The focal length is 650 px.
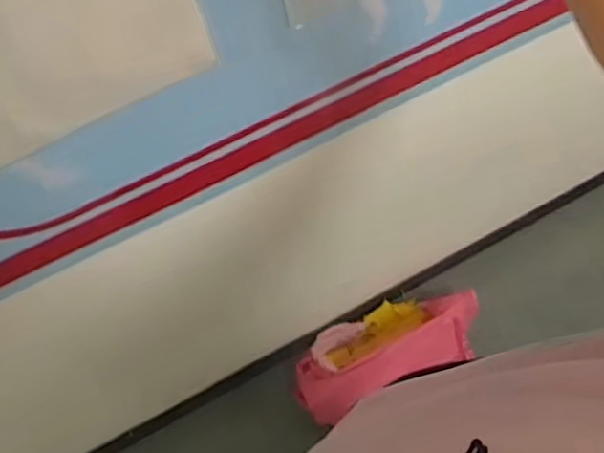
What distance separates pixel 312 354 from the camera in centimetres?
142.9

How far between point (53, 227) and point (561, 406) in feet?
1.70

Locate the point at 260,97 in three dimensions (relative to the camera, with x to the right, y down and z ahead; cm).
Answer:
(-4.5, -14.1, 71.2)

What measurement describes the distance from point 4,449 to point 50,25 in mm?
1288

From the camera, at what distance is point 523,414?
316 mm

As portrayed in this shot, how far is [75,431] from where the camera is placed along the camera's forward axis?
150.6 centimetres

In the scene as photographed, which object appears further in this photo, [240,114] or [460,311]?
[460,311]

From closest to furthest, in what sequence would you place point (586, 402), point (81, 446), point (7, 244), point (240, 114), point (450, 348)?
point (586, 402) → point (7, 244) → point (240, 114) → point (450, 348) → point (81, 446)

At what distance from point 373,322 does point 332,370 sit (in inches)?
7.07

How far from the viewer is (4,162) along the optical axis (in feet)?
1.74

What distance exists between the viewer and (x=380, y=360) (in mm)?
1397

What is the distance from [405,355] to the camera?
4.539 feet

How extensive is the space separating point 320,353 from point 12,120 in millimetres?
1018

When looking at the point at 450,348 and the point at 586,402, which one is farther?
the point at 450,348

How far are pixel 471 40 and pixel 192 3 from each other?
0.41 meters

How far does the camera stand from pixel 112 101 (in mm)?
543

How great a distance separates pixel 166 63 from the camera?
0.53m

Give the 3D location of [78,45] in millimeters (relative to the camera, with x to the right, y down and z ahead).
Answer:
(-159, -130, 473)

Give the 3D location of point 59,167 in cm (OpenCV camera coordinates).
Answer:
(-21.8, -5.3, 59.6)

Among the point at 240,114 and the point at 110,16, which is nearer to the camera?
the point at 110,16

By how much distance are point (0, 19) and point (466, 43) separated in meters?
0.54

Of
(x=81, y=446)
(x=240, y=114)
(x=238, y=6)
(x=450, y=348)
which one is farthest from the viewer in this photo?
(x=81, y=446)

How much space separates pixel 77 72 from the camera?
1.626 feet
